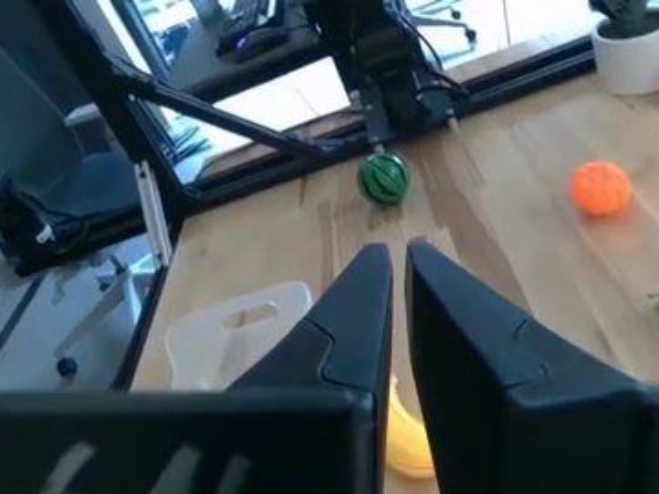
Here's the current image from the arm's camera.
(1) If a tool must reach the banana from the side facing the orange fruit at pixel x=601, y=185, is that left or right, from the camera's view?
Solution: Right
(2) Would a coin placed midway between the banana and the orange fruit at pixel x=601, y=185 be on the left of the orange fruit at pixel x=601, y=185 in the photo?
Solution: Yes
